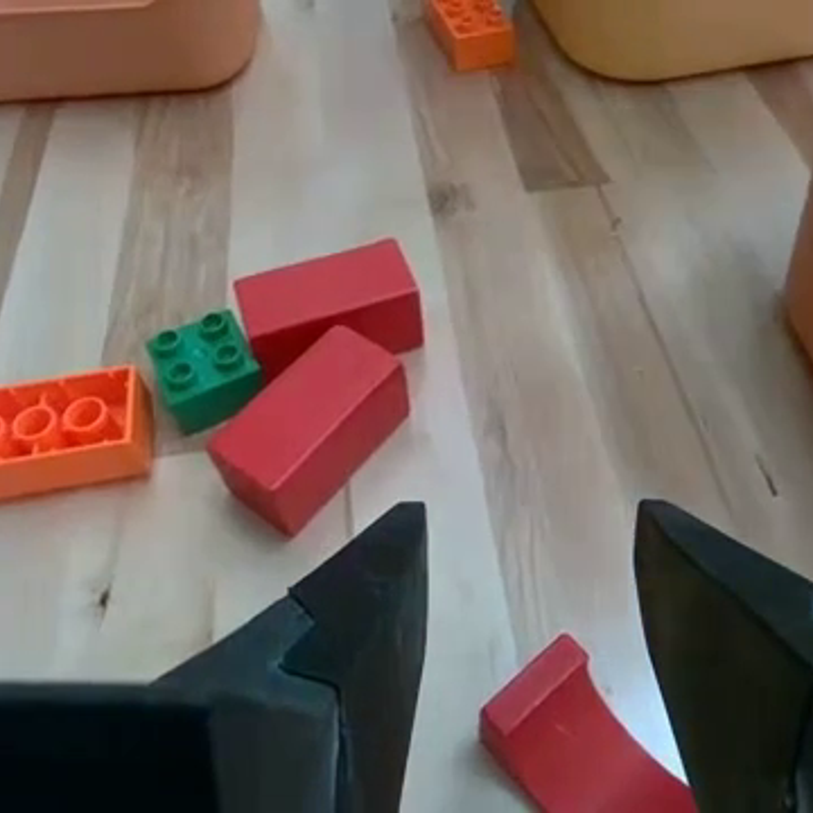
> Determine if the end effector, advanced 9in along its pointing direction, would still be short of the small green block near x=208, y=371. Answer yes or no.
No
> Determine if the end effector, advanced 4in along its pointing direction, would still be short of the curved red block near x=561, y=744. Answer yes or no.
No
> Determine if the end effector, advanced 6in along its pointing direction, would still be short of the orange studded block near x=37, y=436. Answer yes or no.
No
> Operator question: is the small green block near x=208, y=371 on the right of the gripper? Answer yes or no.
No
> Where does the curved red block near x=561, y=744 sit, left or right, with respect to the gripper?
Right
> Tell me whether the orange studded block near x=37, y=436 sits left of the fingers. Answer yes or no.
Yes
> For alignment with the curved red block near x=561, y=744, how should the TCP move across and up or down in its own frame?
0.7in right / 3.5in down
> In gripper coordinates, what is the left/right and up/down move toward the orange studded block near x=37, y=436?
5.6in left / 1.2in down
